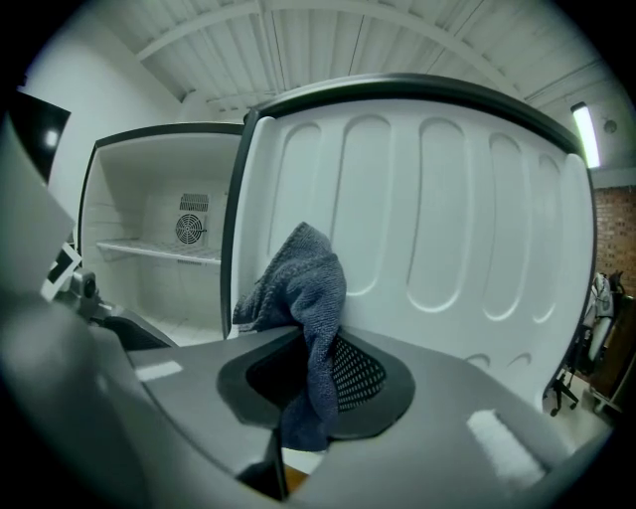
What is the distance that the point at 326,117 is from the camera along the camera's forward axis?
0.11 meters

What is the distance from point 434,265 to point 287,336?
0.11 m

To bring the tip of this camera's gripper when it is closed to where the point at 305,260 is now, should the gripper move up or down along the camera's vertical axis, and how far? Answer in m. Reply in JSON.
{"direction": "up", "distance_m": 0.047}

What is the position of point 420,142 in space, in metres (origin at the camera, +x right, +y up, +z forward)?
(0.075, 0.083, 0.087)

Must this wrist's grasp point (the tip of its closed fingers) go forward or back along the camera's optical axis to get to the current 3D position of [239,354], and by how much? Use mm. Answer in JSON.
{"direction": "back", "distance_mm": 52}

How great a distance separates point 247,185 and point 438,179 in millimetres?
155

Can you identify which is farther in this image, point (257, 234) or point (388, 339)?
point (257, 234)

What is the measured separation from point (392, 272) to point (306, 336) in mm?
72

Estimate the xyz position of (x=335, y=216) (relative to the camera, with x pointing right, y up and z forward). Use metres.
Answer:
(0.011, 0.027, 0.114)

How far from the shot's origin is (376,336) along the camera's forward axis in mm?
81

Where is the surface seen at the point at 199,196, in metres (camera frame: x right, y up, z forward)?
(-0.338, 0.153, 0.335)

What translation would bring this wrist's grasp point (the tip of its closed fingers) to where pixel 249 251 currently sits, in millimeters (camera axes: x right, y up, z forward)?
(-60, 53, 26)

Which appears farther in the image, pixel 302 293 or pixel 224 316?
pixel 224 316

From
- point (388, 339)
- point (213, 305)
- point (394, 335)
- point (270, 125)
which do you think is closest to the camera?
point (388, 339)

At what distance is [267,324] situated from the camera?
0.326 ft

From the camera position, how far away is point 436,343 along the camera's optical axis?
0.284 feet

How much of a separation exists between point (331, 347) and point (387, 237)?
83 millimetres

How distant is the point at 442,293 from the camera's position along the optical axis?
87mm

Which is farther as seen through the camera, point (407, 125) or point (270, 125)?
point (270, 125)

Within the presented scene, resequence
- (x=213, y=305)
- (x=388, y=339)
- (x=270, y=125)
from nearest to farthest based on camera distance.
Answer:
(x=388, y=339), (x=270, y=125), (x=213, y=305)

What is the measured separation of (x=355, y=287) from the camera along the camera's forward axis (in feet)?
0.36

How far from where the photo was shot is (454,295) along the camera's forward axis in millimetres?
83

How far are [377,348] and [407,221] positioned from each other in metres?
0.08

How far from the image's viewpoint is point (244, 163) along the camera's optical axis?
132mm

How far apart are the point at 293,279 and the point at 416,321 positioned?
0.307ft

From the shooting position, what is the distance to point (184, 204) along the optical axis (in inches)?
12.73

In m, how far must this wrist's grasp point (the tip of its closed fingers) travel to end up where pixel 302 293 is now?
0.03
